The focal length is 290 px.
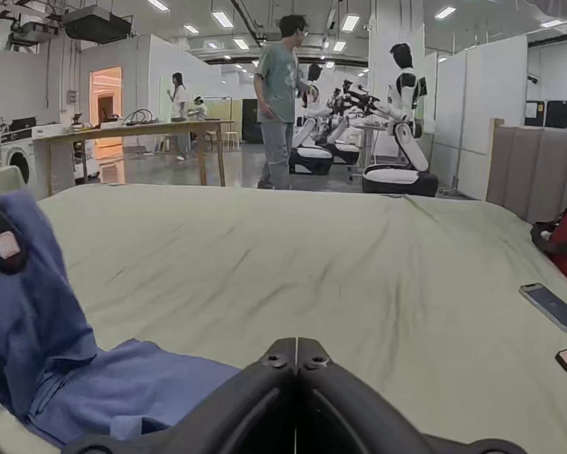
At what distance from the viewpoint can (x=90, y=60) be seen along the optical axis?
5.786 m

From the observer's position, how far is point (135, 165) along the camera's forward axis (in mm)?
5280

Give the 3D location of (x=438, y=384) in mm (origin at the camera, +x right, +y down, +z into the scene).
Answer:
(173, 182, 272)

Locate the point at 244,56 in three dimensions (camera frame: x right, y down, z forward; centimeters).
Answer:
(-117.6, -490.6, 747.0)

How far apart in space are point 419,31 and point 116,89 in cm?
714.8

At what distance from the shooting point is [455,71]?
9.271 feet

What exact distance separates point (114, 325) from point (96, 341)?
0.040 metres

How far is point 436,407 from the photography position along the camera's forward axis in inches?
9.54

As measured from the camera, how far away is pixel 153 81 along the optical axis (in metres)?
6.166

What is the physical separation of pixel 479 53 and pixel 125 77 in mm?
7279

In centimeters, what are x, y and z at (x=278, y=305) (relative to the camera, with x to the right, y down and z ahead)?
(-0.8, 11.9, 43.2)

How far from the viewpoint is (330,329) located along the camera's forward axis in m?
0.378

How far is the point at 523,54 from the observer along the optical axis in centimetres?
168.2

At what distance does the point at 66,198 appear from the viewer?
1.058 m

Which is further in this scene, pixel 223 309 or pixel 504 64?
pixel 504 64

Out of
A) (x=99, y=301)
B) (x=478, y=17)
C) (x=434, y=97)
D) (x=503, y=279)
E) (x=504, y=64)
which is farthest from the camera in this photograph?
(x=478, y=17)

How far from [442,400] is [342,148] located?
4.825 m

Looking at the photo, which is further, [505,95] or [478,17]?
[478,17]

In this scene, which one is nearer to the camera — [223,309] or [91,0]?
[223,309]

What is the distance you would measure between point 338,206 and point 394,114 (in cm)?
168.3

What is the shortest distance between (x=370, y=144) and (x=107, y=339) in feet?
13.075

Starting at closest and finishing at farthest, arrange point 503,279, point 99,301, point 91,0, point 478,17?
point 99,301 → point 503,279 → point 91,0 → point 478,17

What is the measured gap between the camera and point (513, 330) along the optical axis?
1.095 ft
